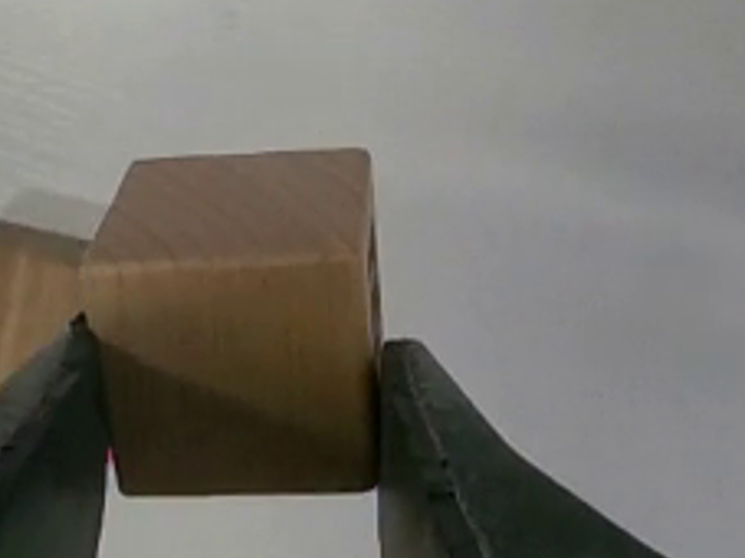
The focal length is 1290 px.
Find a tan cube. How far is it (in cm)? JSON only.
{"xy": [231, 277], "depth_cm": 13.3}
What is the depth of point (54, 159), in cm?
32.5
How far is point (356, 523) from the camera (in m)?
0.337
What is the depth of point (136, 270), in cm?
13.4
